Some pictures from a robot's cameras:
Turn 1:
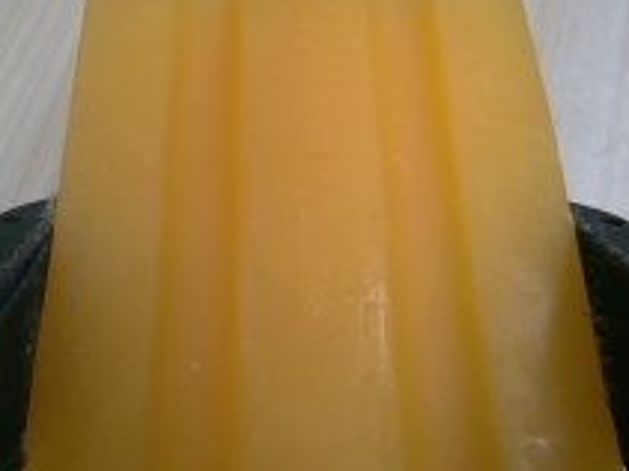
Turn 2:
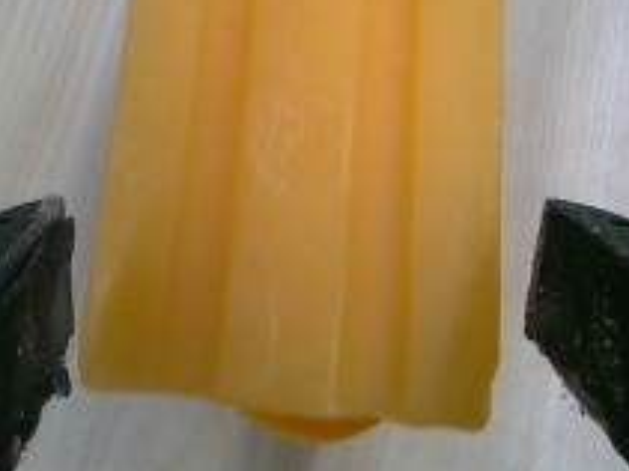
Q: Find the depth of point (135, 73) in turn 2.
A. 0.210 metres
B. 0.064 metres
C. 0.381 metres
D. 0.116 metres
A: D.
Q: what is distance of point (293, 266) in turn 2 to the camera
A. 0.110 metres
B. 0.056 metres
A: A.
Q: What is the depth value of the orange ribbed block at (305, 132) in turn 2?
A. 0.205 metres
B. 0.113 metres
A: B.
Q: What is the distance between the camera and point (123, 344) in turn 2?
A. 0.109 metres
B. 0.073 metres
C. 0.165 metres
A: A.
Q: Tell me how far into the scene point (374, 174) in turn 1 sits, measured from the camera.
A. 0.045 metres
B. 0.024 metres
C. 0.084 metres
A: C.
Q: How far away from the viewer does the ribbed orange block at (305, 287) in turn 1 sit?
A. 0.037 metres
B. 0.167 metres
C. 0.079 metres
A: C.
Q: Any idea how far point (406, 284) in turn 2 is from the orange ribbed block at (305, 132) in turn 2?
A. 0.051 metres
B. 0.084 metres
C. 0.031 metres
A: C.
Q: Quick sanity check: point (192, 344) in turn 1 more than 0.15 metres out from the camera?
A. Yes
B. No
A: B.
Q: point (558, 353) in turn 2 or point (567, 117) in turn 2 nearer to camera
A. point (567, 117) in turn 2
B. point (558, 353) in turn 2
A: B.
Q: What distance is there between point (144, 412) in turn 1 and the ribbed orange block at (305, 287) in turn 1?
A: 0.024 metres.
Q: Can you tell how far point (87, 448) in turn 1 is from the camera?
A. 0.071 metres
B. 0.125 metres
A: A.
